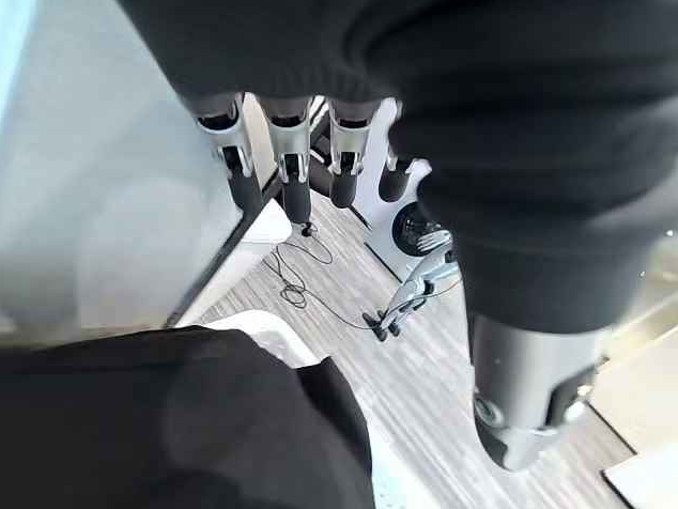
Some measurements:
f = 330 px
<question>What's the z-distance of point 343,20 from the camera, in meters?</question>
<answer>0.060 meters or so.</answer>
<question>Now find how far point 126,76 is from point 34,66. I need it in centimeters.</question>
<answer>My estimate is 3.0 centimeters.</answer>
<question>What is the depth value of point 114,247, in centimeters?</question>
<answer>About 19.3 centimeters.</answer>
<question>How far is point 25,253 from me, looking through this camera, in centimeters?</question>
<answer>15.2 centimeters, roughly.</answer>
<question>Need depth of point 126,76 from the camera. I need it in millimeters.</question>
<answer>Its depth is about 133 millimeters.</answer>
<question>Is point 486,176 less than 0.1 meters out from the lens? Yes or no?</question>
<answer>yes</answer>
